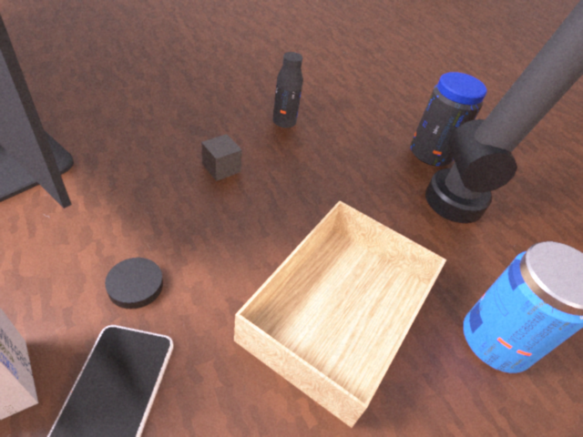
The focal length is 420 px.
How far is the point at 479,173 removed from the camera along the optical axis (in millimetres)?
543

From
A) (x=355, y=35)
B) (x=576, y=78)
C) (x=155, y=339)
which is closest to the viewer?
(x=155, y=339)

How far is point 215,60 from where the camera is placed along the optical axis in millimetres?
836

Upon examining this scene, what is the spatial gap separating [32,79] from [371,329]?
2.260ft

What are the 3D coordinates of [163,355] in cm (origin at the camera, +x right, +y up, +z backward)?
(-12.7, -13.6, -41.4)

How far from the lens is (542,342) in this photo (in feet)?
1.313

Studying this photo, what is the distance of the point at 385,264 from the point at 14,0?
0.965 m

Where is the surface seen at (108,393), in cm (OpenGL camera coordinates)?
(-16.8, -16.2, -38.4)

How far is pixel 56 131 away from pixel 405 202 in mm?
538

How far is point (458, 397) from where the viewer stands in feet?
1.418

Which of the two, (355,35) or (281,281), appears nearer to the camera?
(281,281)

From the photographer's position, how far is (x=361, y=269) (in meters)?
0.525

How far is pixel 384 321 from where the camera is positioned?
47.8 centimetres

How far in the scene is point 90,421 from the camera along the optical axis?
36.7cm

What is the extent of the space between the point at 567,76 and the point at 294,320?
1.309 ft

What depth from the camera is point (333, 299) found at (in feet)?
1.604
